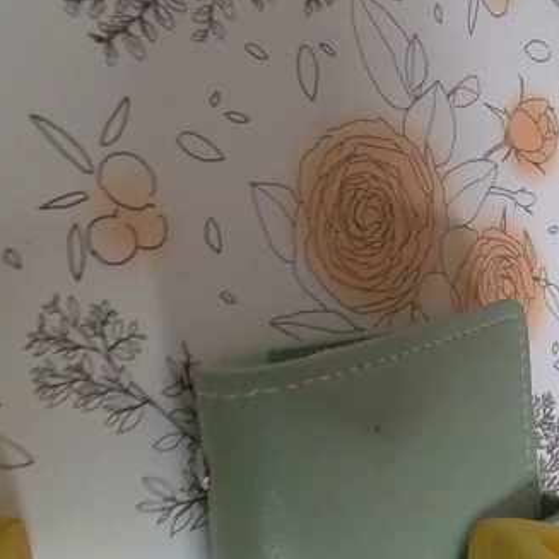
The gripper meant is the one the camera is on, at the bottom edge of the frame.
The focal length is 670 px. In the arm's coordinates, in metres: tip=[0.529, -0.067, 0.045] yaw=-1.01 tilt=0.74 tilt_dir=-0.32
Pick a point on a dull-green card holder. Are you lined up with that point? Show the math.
Dull-green card holder: pixel (358, 457)
Going straight down, the gripper lands at: (243, 526)
Error right in the picture: about 0.018 m
Error up in the picture: about 0.009 m
Picture right, in the arm's axes = (cos(yaw), sin(yaw)) = (cos(-1.01), sin(-1.01)) = (0.532, -0.847)
Picture up, in the arm's axes = (-sin(yaw), cos(yaw)) = (0.847, 0.532)
Move = error right * picture right + error up * picture up = 0.018 * (0.532, -0.847) + 0.009 * (0.847, 0.532) = (0.017, -0.010) m
Target = tip + move = (0.529, -0.067) + (0.017, -0.010) = (0.546, -0.077) m
Length of the move = sqrt(0.017^2 + (-0.010)^2) = 0.01972 m
Lined up (within 0.02 m)? 0.01972 < 0.02, so yes
